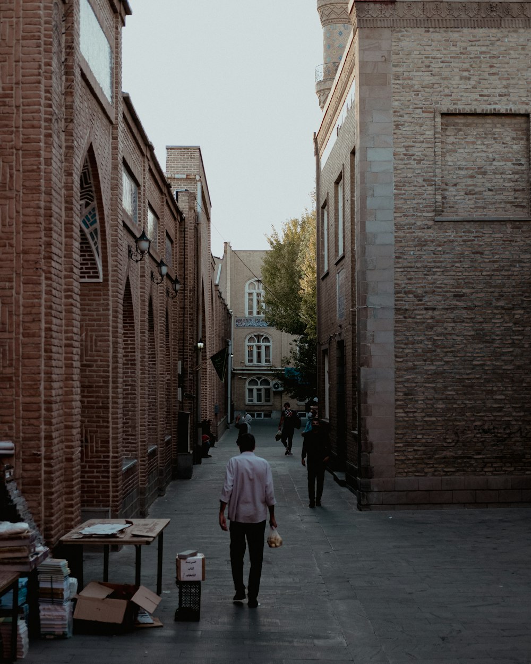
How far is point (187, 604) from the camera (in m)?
7.195
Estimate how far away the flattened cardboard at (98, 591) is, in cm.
700.4
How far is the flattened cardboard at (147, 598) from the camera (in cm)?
704.3
